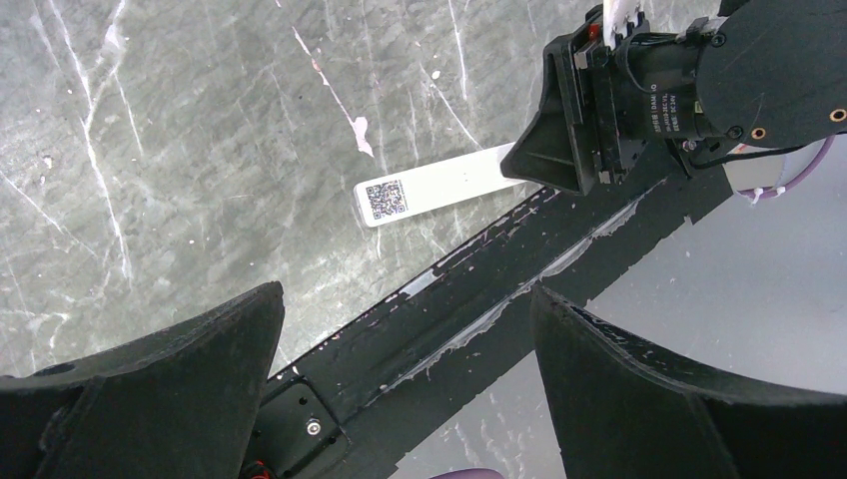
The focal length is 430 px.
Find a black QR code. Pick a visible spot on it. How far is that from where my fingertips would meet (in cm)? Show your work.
Where the fingertips would meet: at (404, 292), depth ~ 14.9 cm
Black QR code: at (387, 197), depth ~ 33.1 cm
Forward = object depth - fingertip depth = 33.1 - 14.9 = 18.2 cm
Right of the fingertips ~ -2.1 cm
Down from the fingertips ~ -5.2 cm
Total distance = sqrt(forward**2 + right**2 + down**2) = sqrt(18.2**2 + (-2.1)**2 + (-5.2)**2) = 19.0 cm
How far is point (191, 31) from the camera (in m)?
0.309
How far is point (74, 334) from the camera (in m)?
0.293
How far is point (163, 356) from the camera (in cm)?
8.3
